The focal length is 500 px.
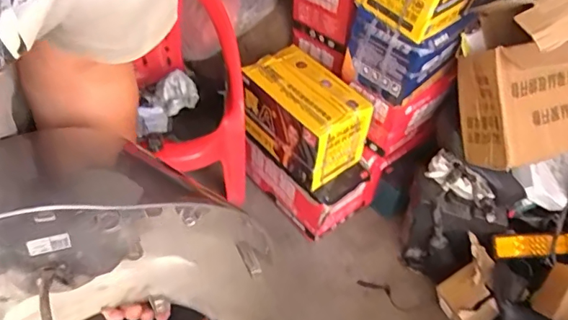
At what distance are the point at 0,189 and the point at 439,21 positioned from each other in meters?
1.047

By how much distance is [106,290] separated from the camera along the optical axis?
63.2cm

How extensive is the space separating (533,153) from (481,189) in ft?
0.494

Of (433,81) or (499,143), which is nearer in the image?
(499,143)

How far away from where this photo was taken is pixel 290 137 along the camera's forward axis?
1315mm

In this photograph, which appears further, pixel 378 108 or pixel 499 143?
pixel 378 108

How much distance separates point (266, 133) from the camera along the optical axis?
1409 millimetres

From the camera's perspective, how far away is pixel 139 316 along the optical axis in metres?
0.647

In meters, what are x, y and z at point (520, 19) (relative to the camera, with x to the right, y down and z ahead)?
(0.515, -0.305, 1.079)

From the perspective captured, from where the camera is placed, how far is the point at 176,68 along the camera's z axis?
1357mm

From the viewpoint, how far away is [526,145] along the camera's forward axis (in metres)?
1.175

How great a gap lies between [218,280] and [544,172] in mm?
1125

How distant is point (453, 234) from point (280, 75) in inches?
24.92

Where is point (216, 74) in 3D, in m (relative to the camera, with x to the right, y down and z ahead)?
(-0.221, -0.280, 1.626)

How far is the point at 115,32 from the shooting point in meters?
0.366

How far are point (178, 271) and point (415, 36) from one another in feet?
2.605

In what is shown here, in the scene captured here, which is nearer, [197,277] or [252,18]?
[197,277]

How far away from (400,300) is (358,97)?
0.571 meters

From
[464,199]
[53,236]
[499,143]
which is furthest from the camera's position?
[464,199]

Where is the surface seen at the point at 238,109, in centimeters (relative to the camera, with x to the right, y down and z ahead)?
(-12.5, -13.9, 135.9)

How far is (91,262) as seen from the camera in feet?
1.398

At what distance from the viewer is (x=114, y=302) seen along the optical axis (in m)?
0.659

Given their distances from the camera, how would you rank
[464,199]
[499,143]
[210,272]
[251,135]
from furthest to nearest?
1. [251,135]
2. [464,199]
3. [499,143]
4. [210,272]
